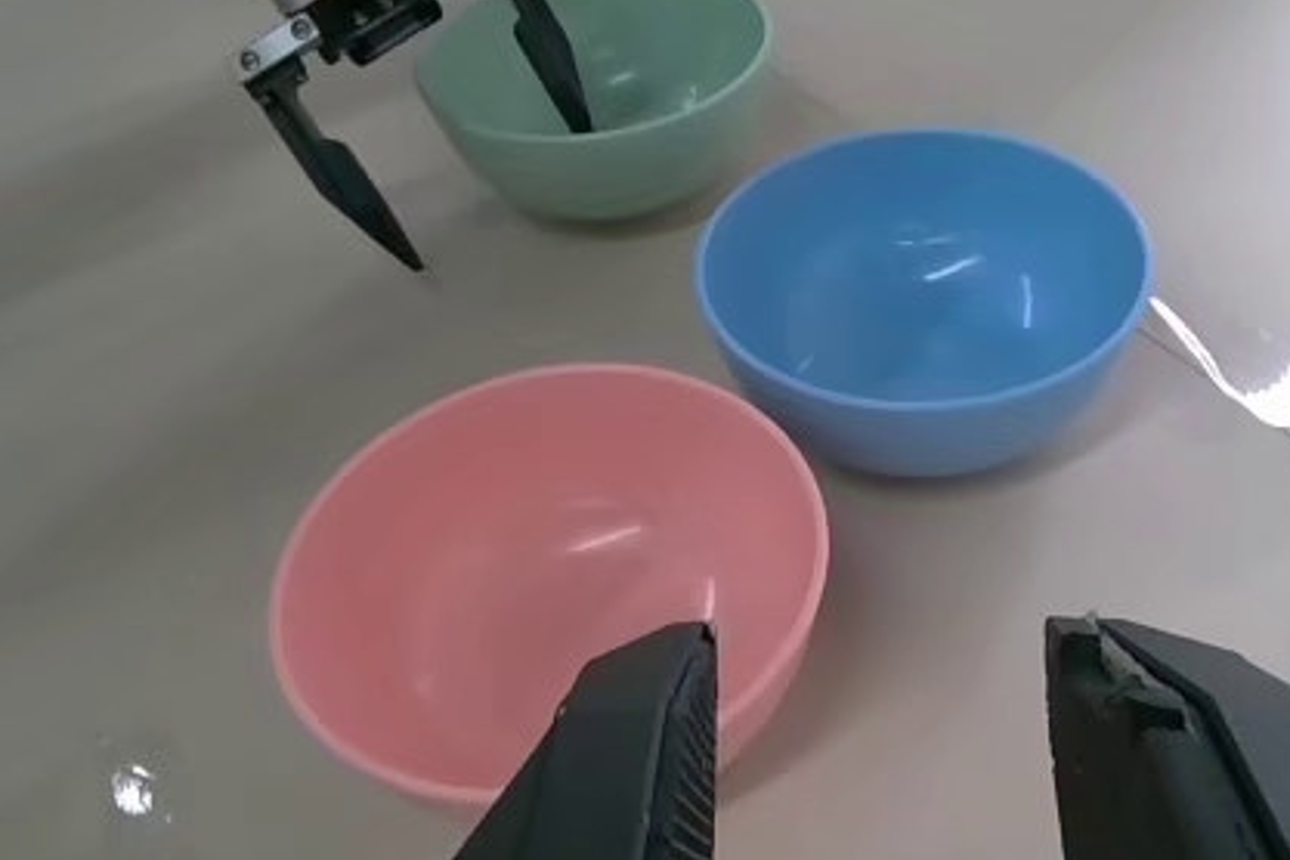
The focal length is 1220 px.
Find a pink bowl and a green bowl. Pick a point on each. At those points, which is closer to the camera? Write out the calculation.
Pink bowl: at (558, 511), depth ≈ 33.5 cm
Green bowl: at (669, 38), depth ≈ 50.0 cm
Depths: 33.5 < 50.0
Closer: pink bowl
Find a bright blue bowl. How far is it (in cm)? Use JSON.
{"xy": [923, 295], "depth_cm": 40.1}
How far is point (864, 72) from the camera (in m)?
0.52
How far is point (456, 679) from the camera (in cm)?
31.1
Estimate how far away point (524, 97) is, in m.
0.46
